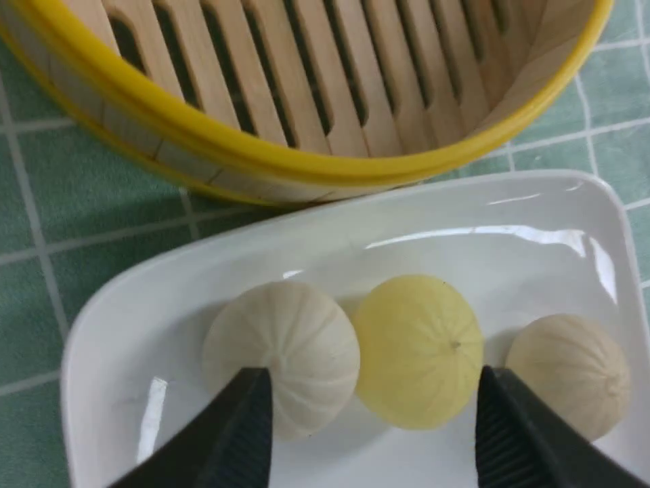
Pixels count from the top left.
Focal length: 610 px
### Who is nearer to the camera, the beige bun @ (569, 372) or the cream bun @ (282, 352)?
the cream bun

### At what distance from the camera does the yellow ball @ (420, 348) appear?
20.0 centimetres

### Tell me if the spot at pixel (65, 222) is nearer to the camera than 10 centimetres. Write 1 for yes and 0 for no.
0

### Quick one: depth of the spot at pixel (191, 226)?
22.2 centimetres

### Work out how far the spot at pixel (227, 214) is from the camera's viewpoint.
22.6 centimetres

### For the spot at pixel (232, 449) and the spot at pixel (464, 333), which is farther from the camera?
the spot at pixel (464, 333)

